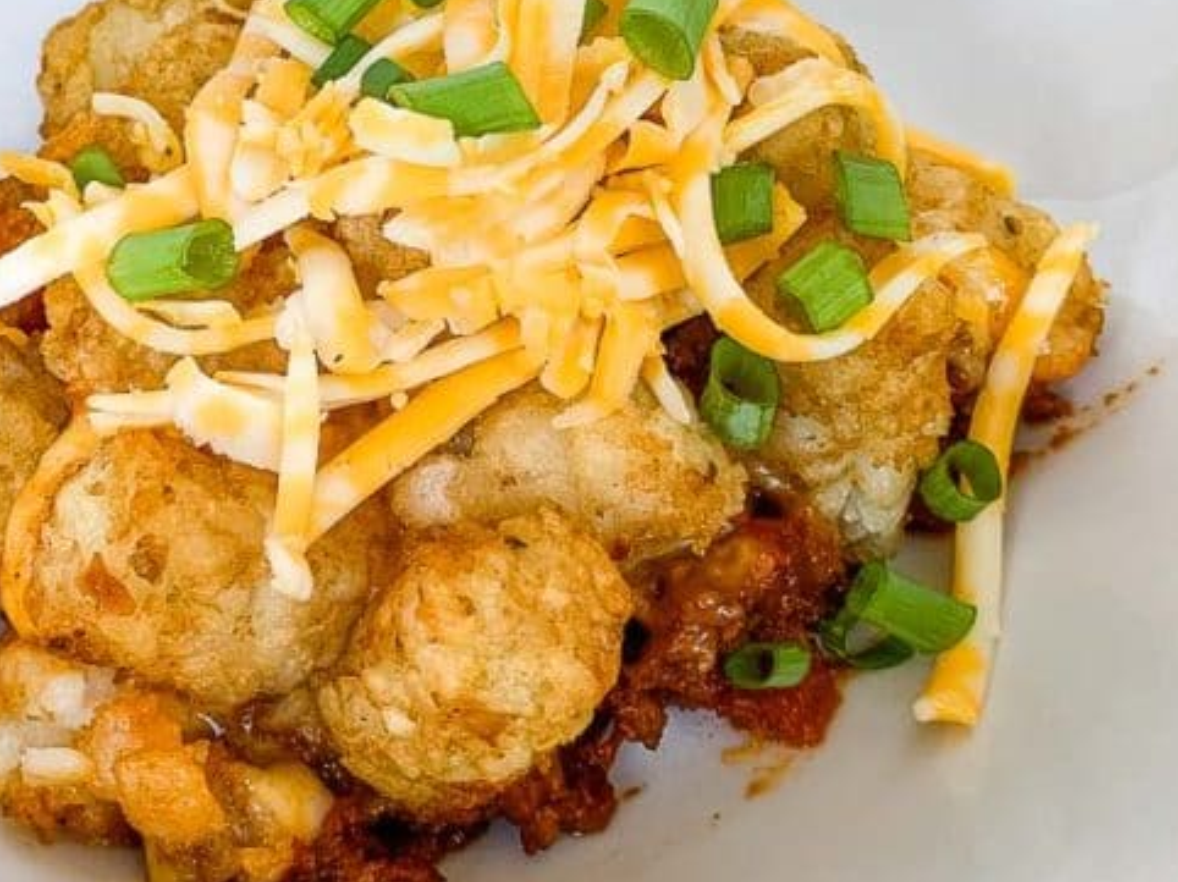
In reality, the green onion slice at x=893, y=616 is 0.013 m wide.
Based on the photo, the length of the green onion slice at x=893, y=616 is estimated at 0.020 m.
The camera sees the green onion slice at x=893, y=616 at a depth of 0.395 m.
